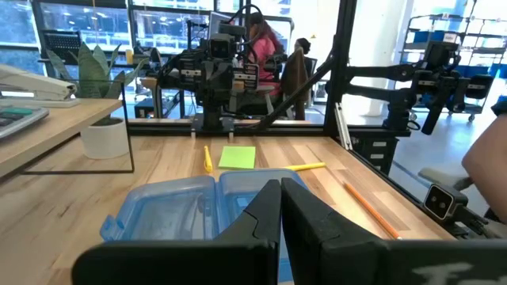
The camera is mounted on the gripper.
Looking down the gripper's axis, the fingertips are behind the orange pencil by 24 centimetres.
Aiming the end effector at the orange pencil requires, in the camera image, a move down.
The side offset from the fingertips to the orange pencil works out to 19 centimetres to the right.
